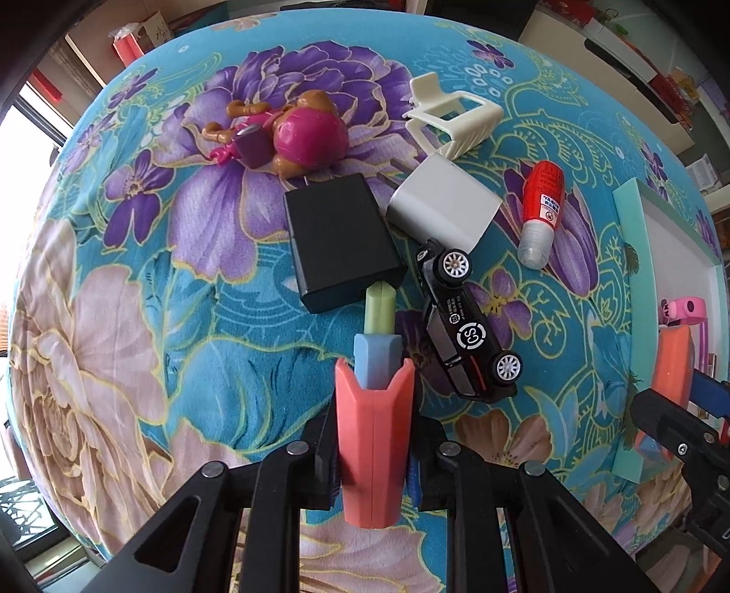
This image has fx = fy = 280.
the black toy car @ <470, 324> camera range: 9.9 centimeters
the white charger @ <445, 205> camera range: 11.0 centimeters
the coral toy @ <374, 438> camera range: 7.3 centimeters
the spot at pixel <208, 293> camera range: 12.1 centimeters
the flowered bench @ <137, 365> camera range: 11.4 centimeters
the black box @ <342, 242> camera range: 10.1 centimeters
